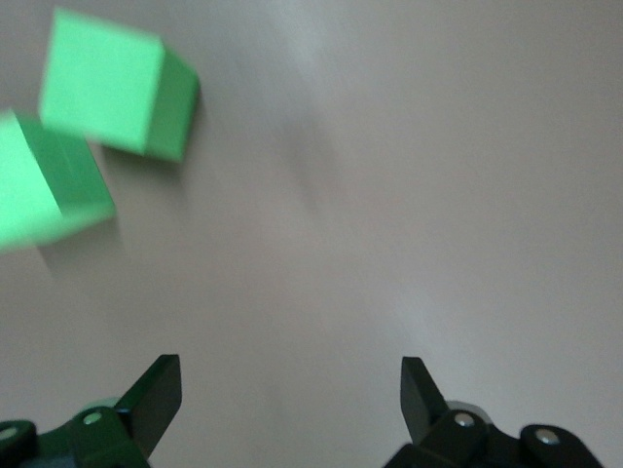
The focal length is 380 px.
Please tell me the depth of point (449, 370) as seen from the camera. About 294 mm.
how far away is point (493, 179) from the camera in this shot Somewhere near 272 mm.
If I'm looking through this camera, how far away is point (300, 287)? 286 mm.
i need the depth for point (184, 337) It's 294 mm away.
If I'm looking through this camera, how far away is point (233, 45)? 261 mm.
